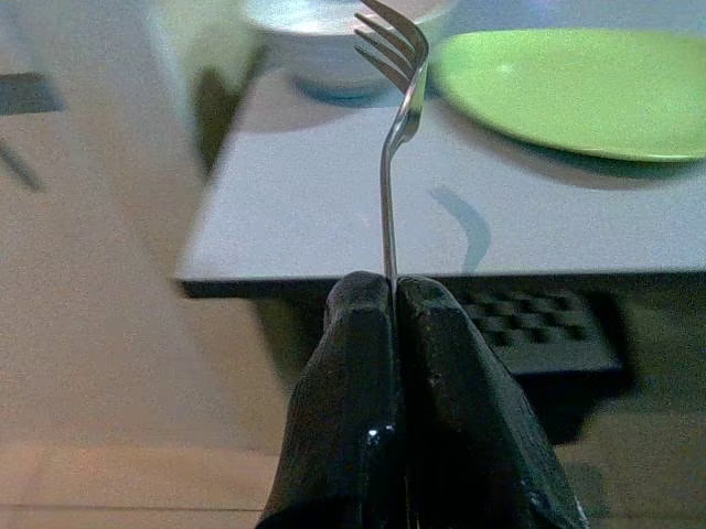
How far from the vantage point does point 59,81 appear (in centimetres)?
31.6

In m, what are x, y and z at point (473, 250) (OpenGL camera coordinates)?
(0.059, 0.004, -0.222)

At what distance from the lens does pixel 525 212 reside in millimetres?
240

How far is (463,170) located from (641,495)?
2.772 feet

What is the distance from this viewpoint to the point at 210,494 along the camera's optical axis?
807mm

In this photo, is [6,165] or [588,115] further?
[6,165]

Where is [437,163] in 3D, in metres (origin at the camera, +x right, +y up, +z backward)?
(0.051, 0.060, -0.278)

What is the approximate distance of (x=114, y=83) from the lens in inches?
12.30

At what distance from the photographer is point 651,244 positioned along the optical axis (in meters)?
0.22

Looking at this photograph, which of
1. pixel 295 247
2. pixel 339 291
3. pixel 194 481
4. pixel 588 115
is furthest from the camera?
pixel 194 481

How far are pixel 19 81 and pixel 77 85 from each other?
1.67 inches

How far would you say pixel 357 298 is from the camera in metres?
0.08

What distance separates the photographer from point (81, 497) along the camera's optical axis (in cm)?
82.2

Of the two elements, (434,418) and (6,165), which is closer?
(434,418)

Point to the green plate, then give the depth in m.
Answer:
[574,88], 0.331 m

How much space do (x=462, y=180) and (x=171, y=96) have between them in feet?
0.70

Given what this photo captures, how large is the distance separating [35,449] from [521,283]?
104.3cm

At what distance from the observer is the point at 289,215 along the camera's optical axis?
0.26 meters
